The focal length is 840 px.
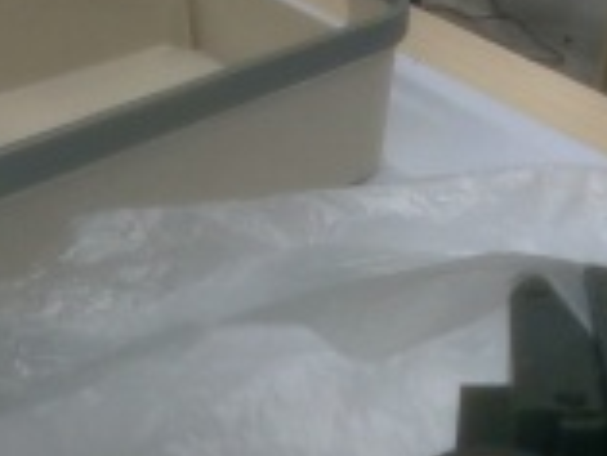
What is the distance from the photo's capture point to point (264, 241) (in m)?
0.300

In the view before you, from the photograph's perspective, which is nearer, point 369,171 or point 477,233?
point 477,233

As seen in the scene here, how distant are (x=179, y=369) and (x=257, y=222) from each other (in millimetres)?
60

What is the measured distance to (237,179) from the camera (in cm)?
36.9

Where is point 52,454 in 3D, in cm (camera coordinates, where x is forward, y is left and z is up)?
(29.9, 8.0, -7.5)

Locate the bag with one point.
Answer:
[322,303]

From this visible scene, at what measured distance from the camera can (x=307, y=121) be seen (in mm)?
379

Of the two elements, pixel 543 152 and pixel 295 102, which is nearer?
pixel 295 102

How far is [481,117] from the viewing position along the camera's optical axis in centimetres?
47.9

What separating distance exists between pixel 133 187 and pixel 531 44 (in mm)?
1910

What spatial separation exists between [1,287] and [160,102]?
0.082 metres

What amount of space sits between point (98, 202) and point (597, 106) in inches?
13.33

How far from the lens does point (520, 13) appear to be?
7.255ft

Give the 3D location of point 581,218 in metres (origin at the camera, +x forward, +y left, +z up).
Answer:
(0.299, -0.102, 0.004)

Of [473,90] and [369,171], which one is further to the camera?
[473,90]

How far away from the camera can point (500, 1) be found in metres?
2.267

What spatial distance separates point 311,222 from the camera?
0.298 m

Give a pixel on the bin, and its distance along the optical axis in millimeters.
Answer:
(172, 48), 534 millimeters

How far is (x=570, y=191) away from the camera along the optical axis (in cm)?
29.9
